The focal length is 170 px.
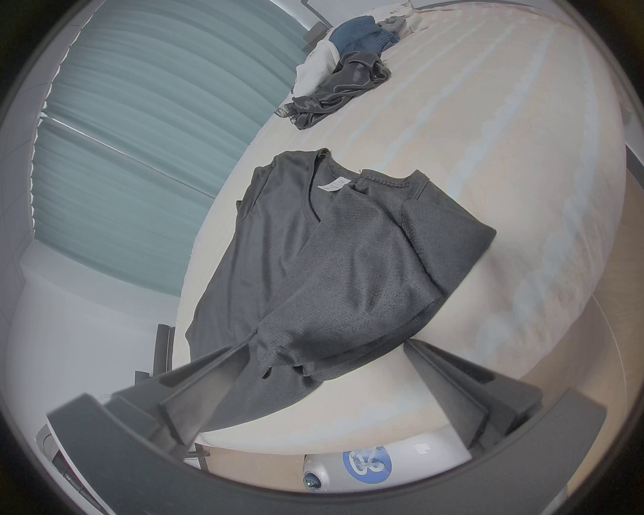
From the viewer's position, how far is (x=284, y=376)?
5.68 inches

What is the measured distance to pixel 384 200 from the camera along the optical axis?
126 millimetres

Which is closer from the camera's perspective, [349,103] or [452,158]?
[452,158]

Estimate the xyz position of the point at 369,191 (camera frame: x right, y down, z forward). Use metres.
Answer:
(0.041, -0.056, 0.142)

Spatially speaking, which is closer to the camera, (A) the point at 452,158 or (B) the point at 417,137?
(A) the point at 452,158

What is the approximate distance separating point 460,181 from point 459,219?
0.124 feet

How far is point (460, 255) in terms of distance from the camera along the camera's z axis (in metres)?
0.079

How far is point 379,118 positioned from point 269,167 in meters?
0.236

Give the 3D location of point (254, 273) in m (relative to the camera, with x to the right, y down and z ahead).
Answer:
(-0.101, 0.024, 0.250)

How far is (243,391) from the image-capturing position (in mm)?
179

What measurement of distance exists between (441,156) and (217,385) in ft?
0.671

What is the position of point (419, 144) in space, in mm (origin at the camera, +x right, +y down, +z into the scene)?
(88, -102, 127)

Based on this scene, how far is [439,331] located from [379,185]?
117 millimetres

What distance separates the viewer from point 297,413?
12.4 centimetres

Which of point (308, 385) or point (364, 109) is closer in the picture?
point (308, 385)

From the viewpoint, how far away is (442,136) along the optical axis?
11.2 centimetres

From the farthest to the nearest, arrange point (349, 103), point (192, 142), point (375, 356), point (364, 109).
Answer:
point (192, 142)
point (349, 103)
point (364, 109)
point (375, 356)

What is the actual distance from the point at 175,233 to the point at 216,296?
5.901 ft

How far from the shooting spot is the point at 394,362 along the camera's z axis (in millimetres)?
92

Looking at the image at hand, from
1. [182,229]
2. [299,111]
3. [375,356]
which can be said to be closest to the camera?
[375,356]

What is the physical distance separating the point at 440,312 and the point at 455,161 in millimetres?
109

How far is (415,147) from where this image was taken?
129 mm

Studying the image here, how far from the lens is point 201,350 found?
325 mm
